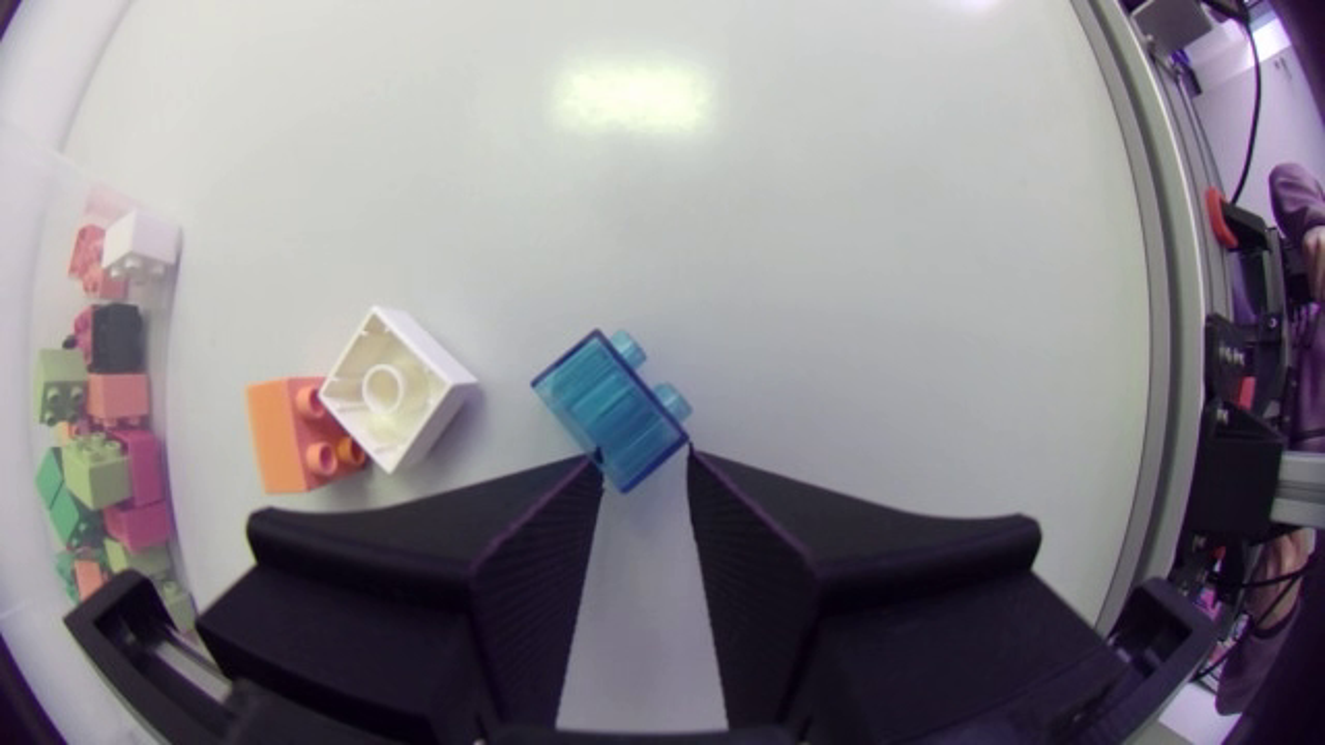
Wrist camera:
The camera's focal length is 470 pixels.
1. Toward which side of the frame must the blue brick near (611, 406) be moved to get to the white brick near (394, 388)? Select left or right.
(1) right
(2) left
(2) left
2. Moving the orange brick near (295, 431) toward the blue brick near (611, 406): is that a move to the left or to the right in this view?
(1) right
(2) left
(1) right
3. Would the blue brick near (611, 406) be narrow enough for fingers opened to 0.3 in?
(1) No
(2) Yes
(1) No
